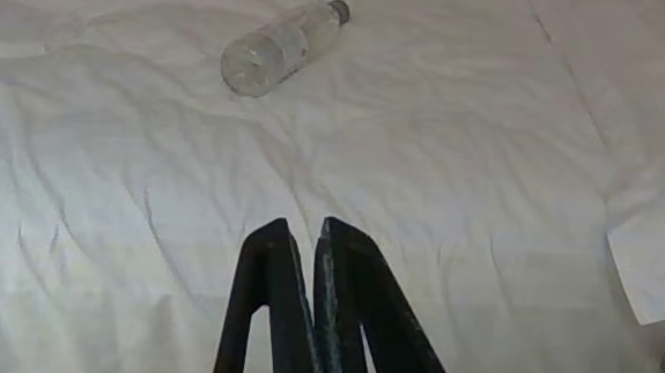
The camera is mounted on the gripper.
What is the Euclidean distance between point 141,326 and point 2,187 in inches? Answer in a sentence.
Point 2,187 lies at a distance from point 141,326 of about 7.4 inches.
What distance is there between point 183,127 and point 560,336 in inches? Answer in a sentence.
The segment joining point 183,127 and point 560,336 has a length of 16.7 inches.
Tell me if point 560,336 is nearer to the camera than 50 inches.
yes
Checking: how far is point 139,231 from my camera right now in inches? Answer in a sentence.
Judging by eye, point 139,231 is 26.8 inches from the camera.
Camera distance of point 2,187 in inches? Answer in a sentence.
The z-distance from the camera to point 2,187 is 27.3 inches.
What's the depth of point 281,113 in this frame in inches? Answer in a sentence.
The camera is separated from point 281,113 by 31.4 inches.
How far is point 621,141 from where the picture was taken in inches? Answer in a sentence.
The range from the camera to point 621,141 is 29.4 inches.
